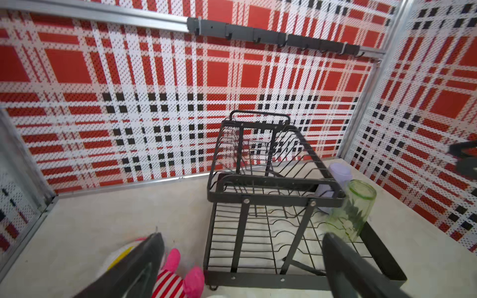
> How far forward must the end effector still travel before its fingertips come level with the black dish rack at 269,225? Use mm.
265 mm
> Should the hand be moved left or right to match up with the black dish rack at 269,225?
right
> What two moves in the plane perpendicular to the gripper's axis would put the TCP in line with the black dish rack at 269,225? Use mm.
right by 79 mm, then down by 306 mm
